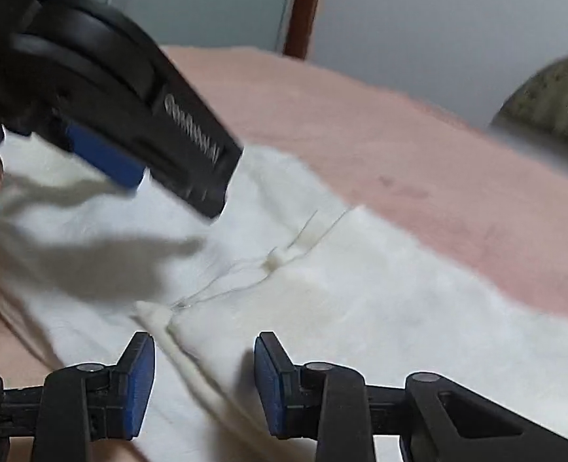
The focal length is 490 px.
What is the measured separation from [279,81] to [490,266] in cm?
44.2

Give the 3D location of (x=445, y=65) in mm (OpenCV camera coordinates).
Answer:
(561, -553, 1517)

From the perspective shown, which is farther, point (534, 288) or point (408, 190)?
point (408, 190)

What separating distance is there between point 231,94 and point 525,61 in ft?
4.021

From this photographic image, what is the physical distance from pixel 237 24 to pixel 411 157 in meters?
1.112

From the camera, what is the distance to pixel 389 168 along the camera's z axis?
48.5 cm

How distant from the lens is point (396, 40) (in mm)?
1579

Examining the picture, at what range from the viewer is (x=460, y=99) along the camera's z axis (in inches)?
59.98

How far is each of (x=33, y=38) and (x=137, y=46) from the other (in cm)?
2.9

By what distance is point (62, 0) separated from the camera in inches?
4.37

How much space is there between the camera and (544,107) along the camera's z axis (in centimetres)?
133.8

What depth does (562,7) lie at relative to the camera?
124.9cm

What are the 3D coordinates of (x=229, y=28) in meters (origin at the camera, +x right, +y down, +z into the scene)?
(-0.156, -0.633, 1.421)

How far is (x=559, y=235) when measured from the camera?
46.0cm

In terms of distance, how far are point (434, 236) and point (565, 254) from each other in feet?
0.547

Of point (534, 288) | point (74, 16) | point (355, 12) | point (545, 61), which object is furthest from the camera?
point (355, 12)

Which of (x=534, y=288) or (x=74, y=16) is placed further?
(x=534, y=288)

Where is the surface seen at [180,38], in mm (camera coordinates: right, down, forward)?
(-276, -539, 1263)

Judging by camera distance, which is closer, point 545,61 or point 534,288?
point 534,288

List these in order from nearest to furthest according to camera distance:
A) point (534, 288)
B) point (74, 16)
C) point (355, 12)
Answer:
point (74, 16)
point (534, 288)
point (355, 12)

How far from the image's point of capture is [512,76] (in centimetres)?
140.7

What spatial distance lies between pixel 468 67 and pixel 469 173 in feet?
3.671

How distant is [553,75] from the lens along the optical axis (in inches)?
51.08
